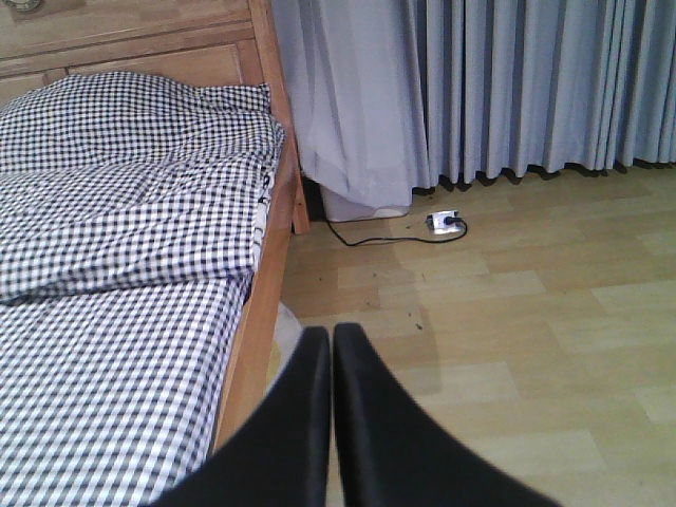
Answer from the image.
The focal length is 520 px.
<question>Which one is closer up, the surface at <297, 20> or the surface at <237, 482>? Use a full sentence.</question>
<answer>When the surface at <297, 20> and the surface at <237, 482> are compared by distance to the camera, the closer is the surface at <237, 482>.</answer>
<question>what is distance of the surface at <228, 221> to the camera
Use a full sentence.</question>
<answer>The surface at <228, 221> has a depth from the camera of 102.2 cm.</answer>
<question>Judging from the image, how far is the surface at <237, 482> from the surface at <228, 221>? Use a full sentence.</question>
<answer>The 3D distance between the surface at <237, 482> and the surface at <228, 221> comes to 97.6 cm.</answer>
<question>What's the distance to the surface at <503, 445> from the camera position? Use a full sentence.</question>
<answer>In this image, the depth of the surface at <503, 445> is roughly 110.8 cm.</answer>
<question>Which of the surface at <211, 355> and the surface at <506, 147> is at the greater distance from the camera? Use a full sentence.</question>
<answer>Depth comparison of the surface at <211, 355> and the surface at <506, 147>: the farther is the surface at <506, 147>.</answer>
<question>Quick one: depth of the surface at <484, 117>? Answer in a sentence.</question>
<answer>The camera's distance to the surface at <484, 117> comes out to 202.9 cm.</answer>
